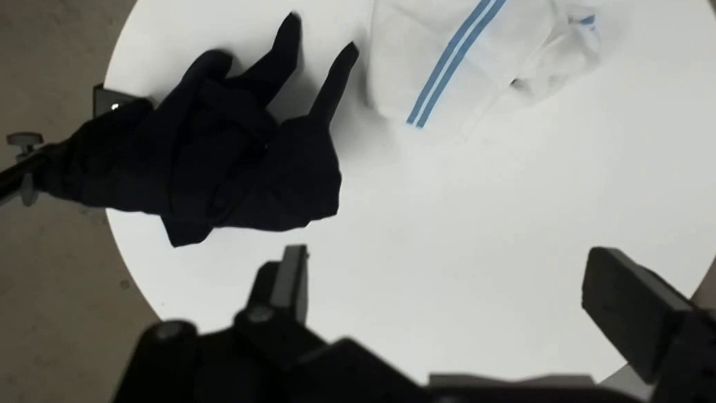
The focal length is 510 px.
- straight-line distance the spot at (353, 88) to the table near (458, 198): 9 inches.
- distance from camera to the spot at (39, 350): 83 inches.
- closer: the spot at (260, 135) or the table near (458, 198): The spot at (260, 135).
